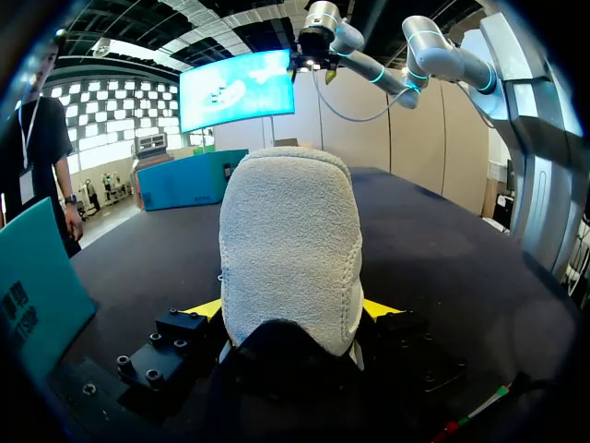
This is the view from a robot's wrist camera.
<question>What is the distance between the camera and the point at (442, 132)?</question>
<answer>1674 millimetres</answer>
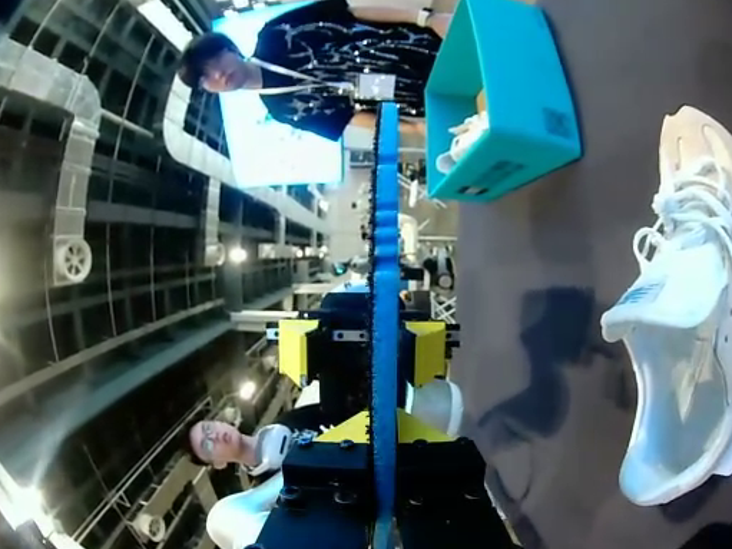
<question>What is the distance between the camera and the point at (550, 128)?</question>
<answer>296 millimetres</answer>
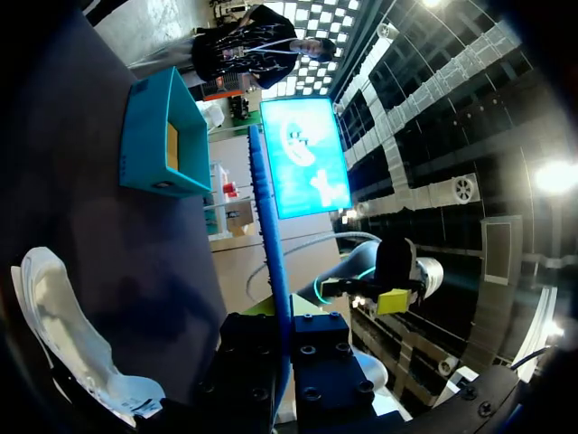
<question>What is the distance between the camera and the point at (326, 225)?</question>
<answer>2344 millimetres</answer>
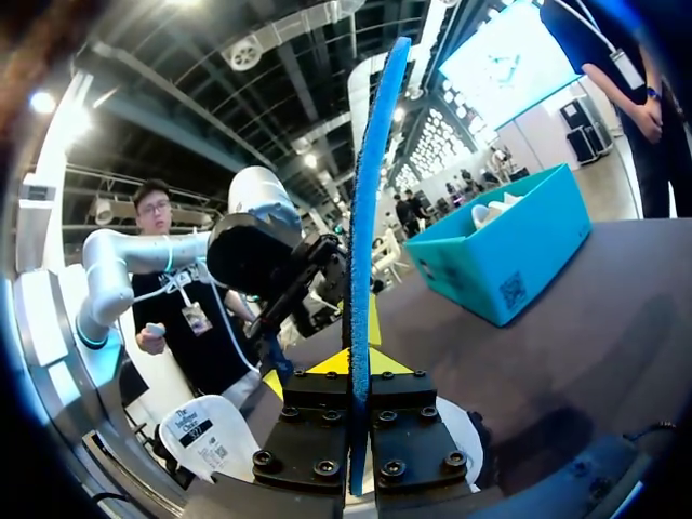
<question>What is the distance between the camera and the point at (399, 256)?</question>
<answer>2900 millimetres</answer>
